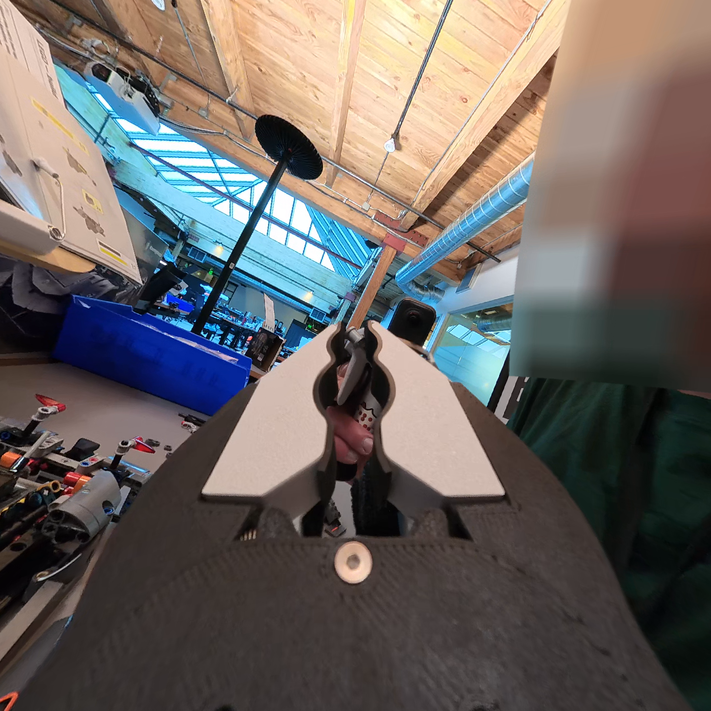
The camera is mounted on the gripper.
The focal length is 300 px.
1. distance point (595,500) and point (440,242)
I need it in cm.
349 cm
2. Roughly how much farther back than point (595,500) is point (139,118)? I need it in cm.
336 cm
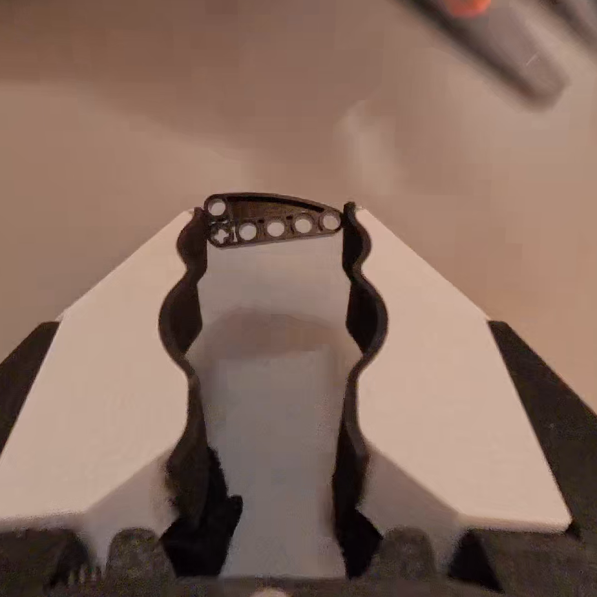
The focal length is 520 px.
3. distance point (35,378) and point (97,559)
I need it in cm.
3 cm
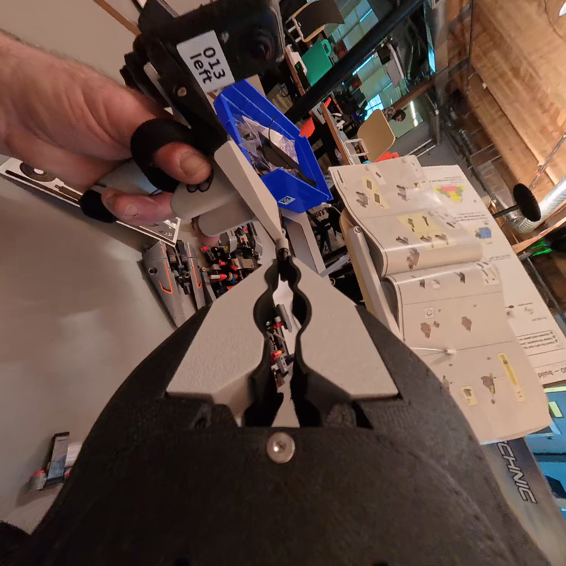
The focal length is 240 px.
4. distance point (333,363) and point (557,73)
I need it in cm.
562 cm
